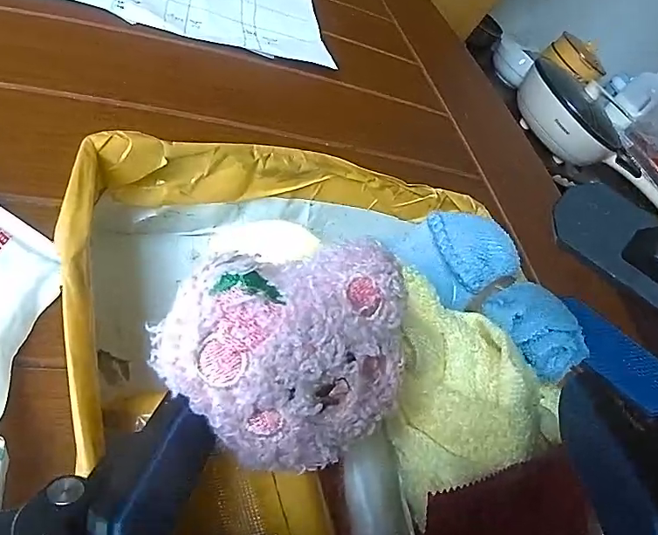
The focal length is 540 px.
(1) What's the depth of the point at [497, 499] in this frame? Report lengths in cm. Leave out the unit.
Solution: 12
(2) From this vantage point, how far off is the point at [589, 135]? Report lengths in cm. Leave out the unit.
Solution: 101
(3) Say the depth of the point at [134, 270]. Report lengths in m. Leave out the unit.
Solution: 0.17
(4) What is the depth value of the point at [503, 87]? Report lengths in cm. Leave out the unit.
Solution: 119
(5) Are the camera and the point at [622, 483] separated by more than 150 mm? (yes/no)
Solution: No
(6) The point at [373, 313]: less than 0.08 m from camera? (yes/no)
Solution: No
